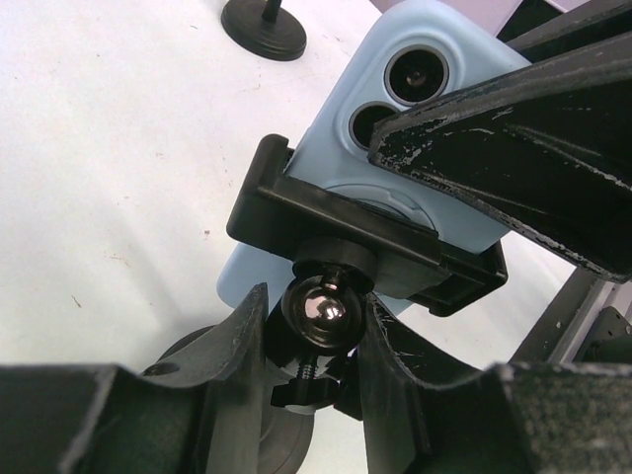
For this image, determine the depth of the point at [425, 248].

around 0.133 meters

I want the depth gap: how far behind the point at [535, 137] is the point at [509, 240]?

around 0.387 meters

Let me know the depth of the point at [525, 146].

around 0.100 meters

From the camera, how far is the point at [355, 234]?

around 0.128 meters

